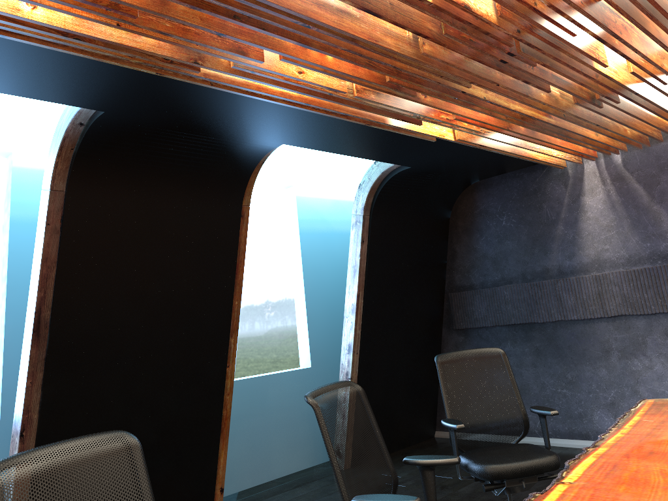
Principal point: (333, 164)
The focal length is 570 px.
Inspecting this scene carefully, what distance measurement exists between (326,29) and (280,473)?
17.0 feet

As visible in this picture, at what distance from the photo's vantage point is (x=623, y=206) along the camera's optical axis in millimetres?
5988

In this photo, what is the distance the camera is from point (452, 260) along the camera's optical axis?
7402 millimetres

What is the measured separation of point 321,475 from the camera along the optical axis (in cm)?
599

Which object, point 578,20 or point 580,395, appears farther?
point 580,395

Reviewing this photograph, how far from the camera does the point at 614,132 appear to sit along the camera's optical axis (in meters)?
5.17

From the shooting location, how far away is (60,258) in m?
4.11

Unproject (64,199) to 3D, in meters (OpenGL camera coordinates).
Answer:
(-1.96, -0.25, -4.16)

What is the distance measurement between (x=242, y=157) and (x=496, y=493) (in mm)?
3124

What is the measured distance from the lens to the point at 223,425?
16.7 feet

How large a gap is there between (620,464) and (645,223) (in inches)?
156

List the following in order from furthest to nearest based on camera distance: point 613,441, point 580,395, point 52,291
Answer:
point 580,395 > point 52,291 > point 613,441

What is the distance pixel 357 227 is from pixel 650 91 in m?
3.21

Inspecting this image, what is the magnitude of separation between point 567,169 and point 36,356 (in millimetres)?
5473

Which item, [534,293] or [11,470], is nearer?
[11,470]

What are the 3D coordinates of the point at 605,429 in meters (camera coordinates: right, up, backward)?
(2.78, -2.72, -5.87)

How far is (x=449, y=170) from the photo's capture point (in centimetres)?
648

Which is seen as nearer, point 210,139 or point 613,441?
point 613,441

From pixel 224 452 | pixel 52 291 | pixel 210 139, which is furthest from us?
pixel 224 452

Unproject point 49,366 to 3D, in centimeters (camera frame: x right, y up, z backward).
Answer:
(-202, -143, -406)

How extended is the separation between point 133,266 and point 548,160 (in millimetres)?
4222

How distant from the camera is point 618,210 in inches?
237

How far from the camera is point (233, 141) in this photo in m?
4.66
